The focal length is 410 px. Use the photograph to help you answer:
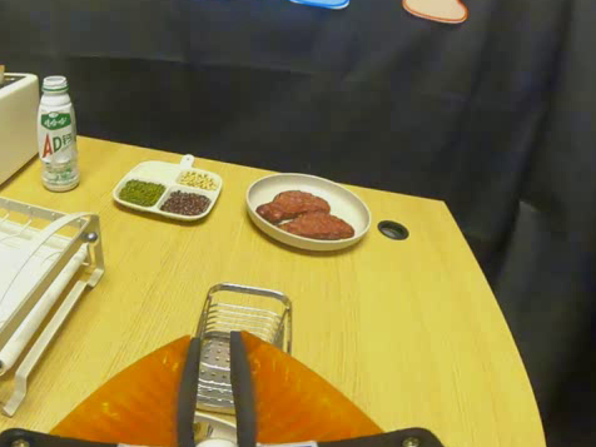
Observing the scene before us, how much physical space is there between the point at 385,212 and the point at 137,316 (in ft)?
1.59

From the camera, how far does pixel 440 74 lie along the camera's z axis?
847 millimetres

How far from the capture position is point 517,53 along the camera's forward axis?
0.79 metres

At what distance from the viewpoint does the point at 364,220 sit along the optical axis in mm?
631

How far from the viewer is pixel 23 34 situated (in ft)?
2.15

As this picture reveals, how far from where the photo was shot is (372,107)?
87.8 cm

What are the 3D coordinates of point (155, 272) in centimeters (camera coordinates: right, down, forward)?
(-16.6, 7.0, 46.4)

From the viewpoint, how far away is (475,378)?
40.5 centimetres

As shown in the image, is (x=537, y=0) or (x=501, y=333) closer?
(x=501, y=333)

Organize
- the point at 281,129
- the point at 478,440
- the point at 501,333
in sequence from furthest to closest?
the point at 281,129
the point at 501,333
the point at 478,440

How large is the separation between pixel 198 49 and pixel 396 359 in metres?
0.74

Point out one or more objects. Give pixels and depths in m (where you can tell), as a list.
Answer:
- wooden table (398, 312): 0.494 m
- orange plate (135, 407)
- small wire basket (246, 314)
- bottle (56, 134): 0.499 m

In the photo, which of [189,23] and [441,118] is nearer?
[189,23]

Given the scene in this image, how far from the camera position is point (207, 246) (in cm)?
53.6

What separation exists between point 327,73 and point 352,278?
532 millimetres

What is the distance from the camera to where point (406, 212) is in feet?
2.44

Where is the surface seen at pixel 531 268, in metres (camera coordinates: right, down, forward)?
(0.568, 0.139, 0.870)

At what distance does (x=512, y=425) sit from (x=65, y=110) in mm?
730
